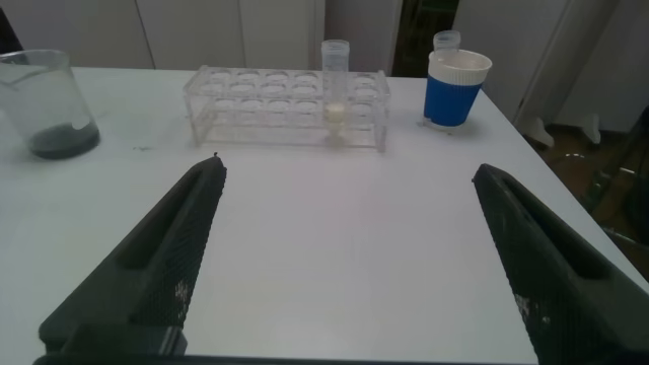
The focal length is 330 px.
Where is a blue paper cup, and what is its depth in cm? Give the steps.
Pixel: (458, 72)
Opposite edges: (454, 128), (461, 50)
Span in the image = sqrt((461 - 454)^2 + (128 - 50)^2) = 78 px
True span: about 10.0 cm
Depth = focal length * true span / span in the image = 330 * 10.0 / 78 = 42.3 cm
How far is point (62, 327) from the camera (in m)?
0.062
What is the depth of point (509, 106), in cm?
153.8
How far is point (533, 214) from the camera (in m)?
0.095
